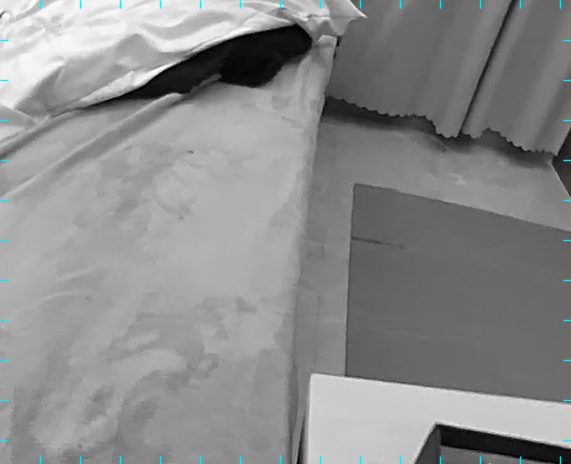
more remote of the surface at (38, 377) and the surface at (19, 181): The surface at (19, 181)
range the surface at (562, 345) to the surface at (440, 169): 27.6 in
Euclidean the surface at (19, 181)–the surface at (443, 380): 29.4 in
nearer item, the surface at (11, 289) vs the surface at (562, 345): The surface at (11, 289)
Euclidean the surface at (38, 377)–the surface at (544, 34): 61.9 in
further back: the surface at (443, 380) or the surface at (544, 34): The surface at (544, 34)
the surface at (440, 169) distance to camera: 61.1 in
